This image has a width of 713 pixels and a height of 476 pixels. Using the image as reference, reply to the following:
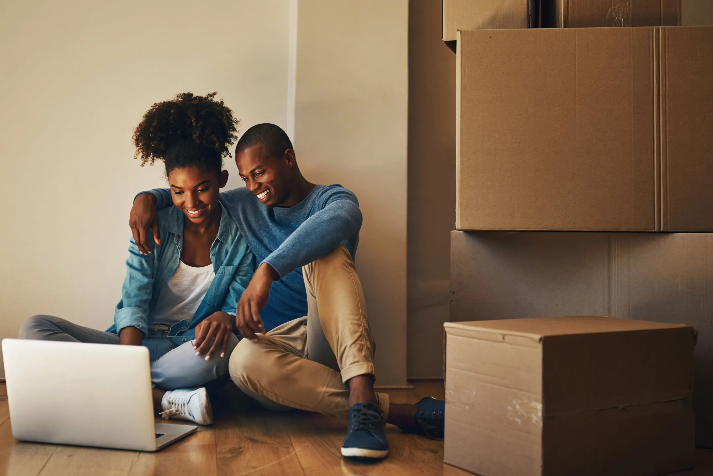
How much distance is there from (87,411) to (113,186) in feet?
2.90

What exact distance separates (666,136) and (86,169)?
1.54 m

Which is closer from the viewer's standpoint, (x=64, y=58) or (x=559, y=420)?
(x=559, y=420)

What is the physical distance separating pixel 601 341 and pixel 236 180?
1.18 meters

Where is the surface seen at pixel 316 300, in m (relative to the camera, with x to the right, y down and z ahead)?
(-0.09, 0.14, 1.31)

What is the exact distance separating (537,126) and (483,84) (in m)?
0.14

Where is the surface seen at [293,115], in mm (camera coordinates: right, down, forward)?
(-191, -369, 1788)

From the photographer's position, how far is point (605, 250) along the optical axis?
132cm

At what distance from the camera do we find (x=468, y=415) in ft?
3.37

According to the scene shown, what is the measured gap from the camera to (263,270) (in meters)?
1.20

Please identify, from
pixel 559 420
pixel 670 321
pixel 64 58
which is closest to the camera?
pixel 559 420

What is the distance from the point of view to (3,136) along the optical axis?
1736 mm

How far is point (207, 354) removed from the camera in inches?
51.4

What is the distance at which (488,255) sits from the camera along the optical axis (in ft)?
4.45

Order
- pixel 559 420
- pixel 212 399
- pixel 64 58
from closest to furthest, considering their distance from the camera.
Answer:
pixel 559 420, pixel 212 399, pixel 64 58

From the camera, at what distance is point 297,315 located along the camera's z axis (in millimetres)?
1541

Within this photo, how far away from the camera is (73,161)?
1.76 metres

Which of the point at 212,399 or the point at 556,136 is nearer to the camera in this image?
the point at 556,136

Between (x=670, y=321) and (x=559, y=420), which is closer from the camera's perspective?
(x=559, y=420)

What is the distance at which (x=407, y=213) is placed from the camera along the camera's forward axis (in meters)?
1.88

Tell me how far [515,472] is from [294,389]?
0.47 m

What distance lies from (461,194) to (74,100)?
3.97ft

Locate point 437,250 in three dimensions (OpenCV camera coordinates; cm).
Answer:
(26, 4, 193)
